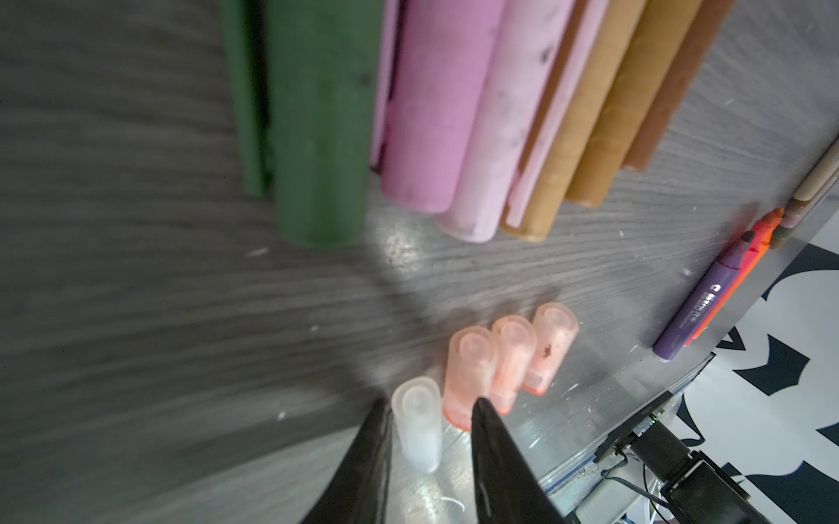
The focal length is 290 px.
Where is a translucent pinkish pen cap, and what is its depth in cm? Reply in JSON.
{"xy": [555, 321], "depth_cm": 11.0}
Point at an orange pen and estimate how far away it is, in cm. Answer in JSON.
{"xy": [764, 226], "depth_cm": 20.5}
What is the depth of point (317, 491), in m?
0.101
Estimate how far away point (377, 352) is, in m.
0.080
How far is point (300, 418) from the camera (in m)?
0.078
